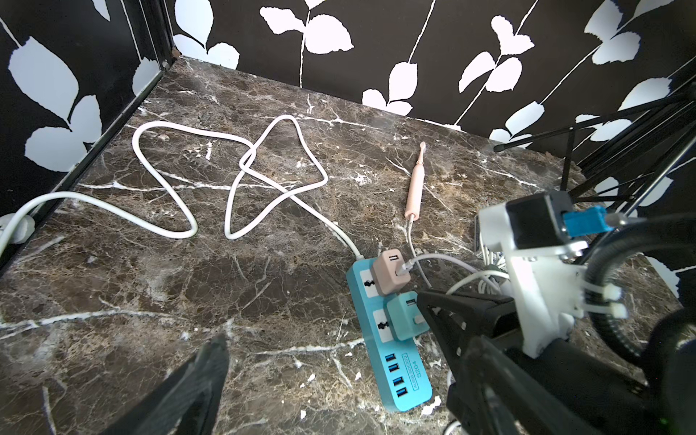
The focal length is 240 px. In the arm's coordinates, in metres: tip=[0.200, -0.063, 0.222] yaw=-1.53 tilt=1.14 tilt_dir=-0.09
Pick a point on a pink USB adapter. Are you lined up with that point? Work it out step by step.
Pink USB adapter: at (389, 270)
Spot straight below the gripper: (287, 387)
Error right in the picture ≈ 0.096 m
Error up in the picture ≈ 0.102 m
Picture right, in the arm's axes = (cos(yaw), sin(yaw)) = (cos(-1.53), sin(-1.53)) = (0.041, -0.999)
Picture up, in the arm's axes = (-sin(yaw), cos(yaw)) = (0.999, 0.041)
Move = error right × picture right + error up × picture up = 0.096 × (0.041, -0.999) + 0.102 × (0.999, 0.041) = (0.106, -0.092) m
Target = tip + move = (0.200, -0.063) + (0.106, -0.092) = (0.306, -0.155) m
Distance to move = √(0.106² + (-0.092)²) = 0.140 m
Lined up (within 0.02 m)? 0.140 ≥ 0.02, so no
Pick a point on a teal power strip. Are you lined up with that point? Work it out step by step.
Teal power strip: at (398, 380)
Spot straight below the gripper: (287, 387)
Error right in the picture ≈ 0.116 m
Error up in the picture ≈ 0.006 m
Picture right, in the arm's axes = (cos(yaw), sin(yaw)) = (cos(-1.53), sin(-1.53)) = (0.041, -0.999)
Picture up, in the arm's axes = (-sin(yaw), cos(yaw)) = (0.999, 0.041)
Move = error right × picture right + error up × picture up = 0.116 × (0.041, -0.999) + 0.006 × (0.999, 0.041) = (0.011, -0.116) m
Target = tip + move = (0.200, -0.063) + (0.011, -0.116) = (0.211, -0.179) m
Distance to move = √(0.011² + (-0.116)²) = 0.117 m
Lined up (within 0.02 m)? 0.117 ≥ 0.02, so no
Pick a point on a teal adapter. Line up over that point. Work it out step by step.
Teal adapter: at (404, 316)
Spot straight below the gripper: (287, 387)
Error right in the picture ≈ 0.109 m
Error up in the picture ≈ 0.057 m
Picture right, in the arm's axes = (cos(yaw), sin(yaw)) = (cos(-1.53), sin(-1.53)) = (0.041, -0.999)
Picture up, in the arm's axes = (-sin(yaw), cos(yaw)) = (0.999, 0.041)
Move = error right × picture right + error up × picture up = 0.109 × (0.041, -0.999) + 0.057 × (0.999, 0.041) = (0.061, -0.107) m
Target = tip + move = (0.200, -0.063) + (0.061, -0.107) = (0.261, -0.170) m
Distance to move = √(0.061² + (-0.107)²) = 0.123 m
Lined up to begin with (within 0.02 m)? 0.123 ≥ 0.02, so no
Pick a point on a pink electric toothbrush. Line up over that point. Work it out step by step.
Pink electric toothbrush: at (414, 191)
Spot straight below the gripper: (287, 387)
Error right in the picture ≈ 0.195 m
Error up in the picture ≈ 0.286 m
Picture right, in the arm's axes = (cos(yaw), sin(yaw)) = (cos(-1.53), sin(-1.53)) = (0.041, -0.999)
Picture up, in the arm's axes = (-sin(yaw), cos(yaw)) = (0.999, 0.041)
Move = error right × picture right + error up × picture up = 0.195 × (0.041, -0.999) + 0.286 × (0.999, 0.041) = (0.294, -0.183) m
Target = tip + move = (0.200, -0.063) + (0.294, -0.183) = (0.494, -0.246) m
Distance to move = √(0.294² + (-0.183)²) = 0.346 m
Lined up to begin with (within 0.02 m)? 0.346 ≥ 0.02, so no
